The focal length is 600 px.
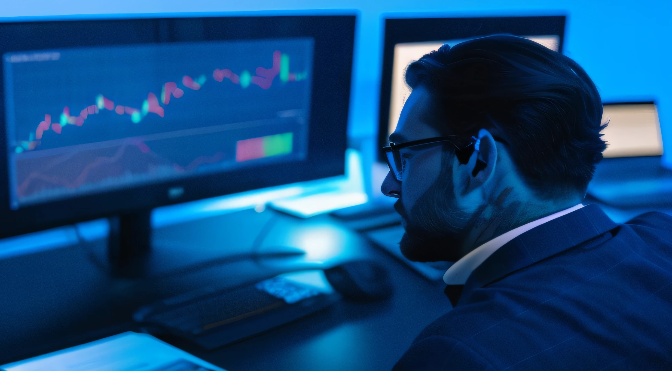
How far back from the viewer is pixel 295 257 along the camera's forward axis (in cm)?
133

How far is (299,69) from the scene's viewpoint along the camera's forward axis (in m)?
1.33

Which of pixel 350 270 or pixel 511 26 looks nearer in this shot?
pixel 350 270

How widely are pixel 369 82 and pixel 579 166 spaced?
1.09m

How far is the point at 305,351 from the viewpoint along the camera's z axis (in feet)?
3.20

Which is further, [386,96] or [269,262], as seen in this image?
[386,96]

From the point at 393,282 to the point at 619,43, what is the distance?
163cm

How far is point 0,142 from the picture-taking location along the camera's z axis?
102 centimetres

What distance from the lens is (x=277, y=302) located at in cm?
109

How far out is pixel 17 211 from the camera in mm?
1079

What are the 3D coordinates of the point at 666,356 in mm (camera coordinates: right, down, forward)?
(367, 190, 666)

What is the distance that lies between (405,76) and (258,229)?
645 millimetres

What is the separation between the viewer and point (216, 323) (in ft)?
3.34

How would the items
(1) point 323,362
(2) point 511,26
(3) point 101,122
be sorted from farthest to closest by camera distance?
(2) point 511,26 > (3) point 101,122 > (1) point 323,362

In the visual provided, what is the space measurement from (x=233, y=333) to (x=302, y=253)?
0.37m

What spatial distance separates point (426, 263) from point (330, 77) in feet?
1.56

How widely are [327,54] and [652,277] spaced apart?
840mm

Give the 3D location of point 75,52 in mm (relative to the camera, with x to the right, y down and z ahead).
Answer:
(-454, -232, 1049)

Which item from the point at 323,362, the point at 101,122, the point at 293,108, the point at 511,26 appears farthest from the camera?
the point at 511,26

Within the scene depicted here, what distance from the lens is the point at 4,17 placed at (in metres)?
1.21

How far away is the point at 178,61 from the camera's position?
1168mm

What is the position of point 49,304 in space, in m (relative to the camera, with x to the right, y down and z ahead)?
(-0.52, 0.22, 1.10)

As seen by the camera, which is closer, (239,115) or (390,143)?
(390,143)
